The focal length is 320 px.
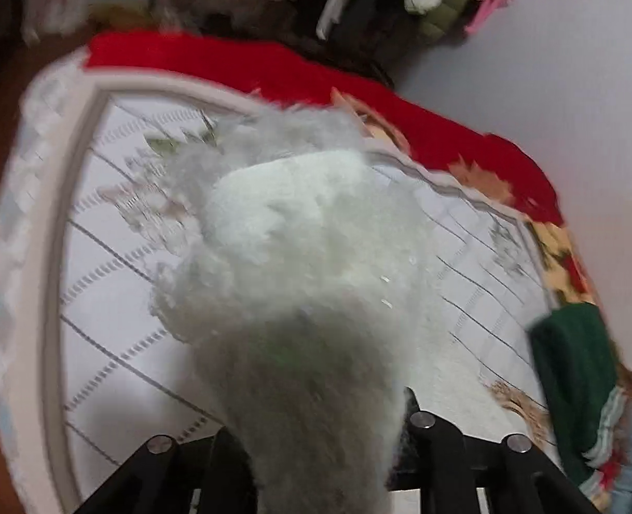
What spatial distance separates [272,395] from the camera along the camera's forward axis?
7.1 centimetres

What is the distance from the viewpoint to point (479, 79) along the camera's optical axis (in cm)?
120.5

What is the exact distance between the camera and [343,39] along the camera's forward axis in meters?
1.065

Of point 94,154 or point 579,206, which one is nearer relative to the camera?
point 94,154

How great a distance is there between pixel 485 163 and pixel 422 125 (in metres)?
0.233

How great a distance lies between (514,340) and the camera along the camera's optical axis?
1.251 ft

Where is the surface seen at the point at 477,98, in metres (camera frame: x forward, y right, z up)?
(1.235, 0.738, 0.758)

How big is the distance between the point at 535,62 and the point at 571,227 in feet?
2.428

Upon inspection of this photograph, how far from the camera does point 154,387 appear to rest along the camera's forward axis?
159 millimetres

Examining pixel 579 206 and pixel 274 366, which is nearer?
pixel 274 366

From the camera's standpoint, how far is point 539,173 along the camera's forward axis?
98.4 centimetres

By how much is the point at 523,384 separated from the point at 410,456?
39.5 cm

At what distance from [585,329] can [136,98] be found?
2.472ft

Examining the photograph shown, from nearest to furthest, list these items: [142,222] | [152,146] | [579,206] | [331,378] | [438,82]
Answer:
[331,378], [142,222], [152,146], [579,206], [438,82]

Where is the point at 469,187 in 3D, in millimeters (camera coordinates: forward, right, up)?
(534, 280, 131)

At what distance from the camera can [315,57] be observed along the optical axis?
1.408 metres

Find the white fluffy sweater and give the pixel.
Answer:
(302, 296)

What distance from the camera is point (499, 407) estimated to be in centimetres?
29.6
